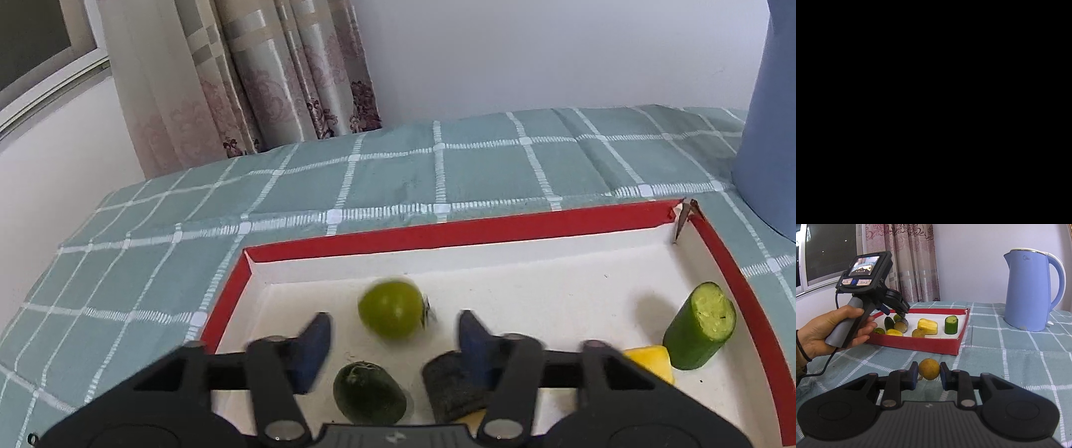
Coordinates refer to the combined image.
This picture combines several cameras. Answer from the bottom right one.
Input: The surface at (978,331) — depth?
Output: 33.5 centimeters.
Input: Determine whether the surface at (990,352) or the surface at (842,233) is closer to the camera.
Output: The surface at (990,352).
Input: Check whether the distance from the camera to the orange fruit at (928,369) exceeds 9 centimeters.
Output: Yes.
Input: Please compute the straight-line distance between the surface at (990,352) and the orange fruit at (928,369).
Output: 17.1 centimeters.
